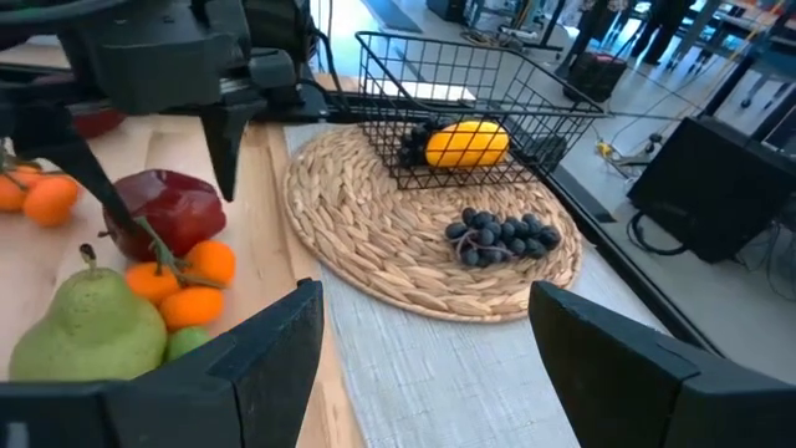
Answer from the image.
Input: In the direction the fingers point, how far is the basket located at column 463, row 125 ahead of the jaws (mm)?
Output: 417 millimeters
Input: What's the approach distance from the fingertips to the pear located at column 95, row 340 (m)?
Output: 0.090 meters
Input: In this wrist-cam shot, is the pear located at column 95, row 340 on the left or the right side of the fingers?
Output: left
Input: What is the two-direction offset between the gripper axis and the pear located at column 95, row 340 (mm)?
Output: left: 178 millimeters, then down: 82 millimeters
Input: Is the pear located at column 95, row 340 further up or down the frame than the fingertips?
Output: down
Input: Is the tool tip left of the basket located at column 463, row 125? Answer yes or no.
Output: yes
